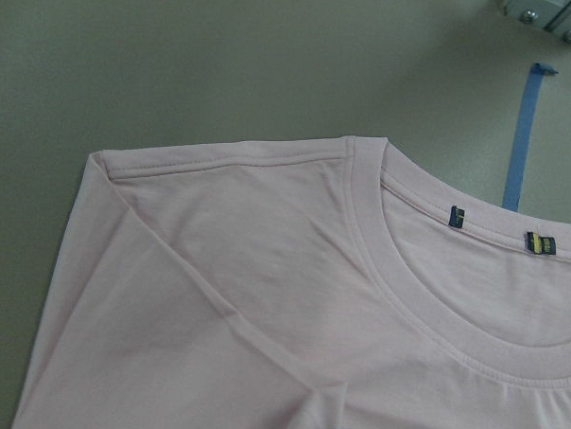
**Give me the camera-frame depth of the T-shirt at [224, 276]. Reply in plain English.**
The T-shirt at [224, 276] sits 22 centimeters from the camera.

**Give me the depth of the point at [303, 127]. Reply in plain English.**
The point at [303, 127] sits 25 centimeters from the camera.

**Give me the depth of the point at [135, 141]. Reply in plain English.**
The point at [135, 141] sits 23 centimeters from the camera.

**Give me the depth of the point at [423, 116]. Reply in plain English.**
The point at [423, 116] sits 27 centimeters from the camera.

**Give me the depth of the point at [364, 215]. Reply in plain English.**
The point at [364, 215] sits 24 centimeters from the camera.

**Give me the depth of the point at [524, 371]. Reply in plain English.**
The point at [524, 371] sits 22 centimeters from the camera.

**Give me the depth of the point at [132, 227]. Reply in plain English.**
From where the picture was taken, the point at [132, 227] is about 22 centimeters away.

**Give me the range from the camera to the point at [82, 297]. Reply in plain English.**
The camera is separated from the point at [82, 297] by 20 centimeters.

